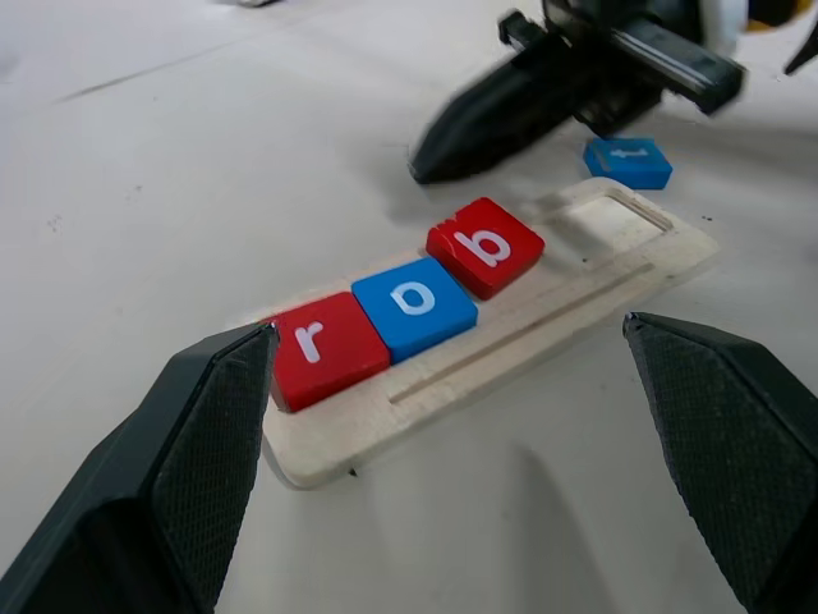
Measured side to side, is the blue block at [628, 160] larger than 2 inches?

No

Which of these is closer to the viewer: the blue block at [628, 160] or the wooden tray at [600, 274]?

The wooden tray

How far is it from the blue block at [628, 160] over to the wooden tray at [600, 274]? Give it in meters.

0.072 meters

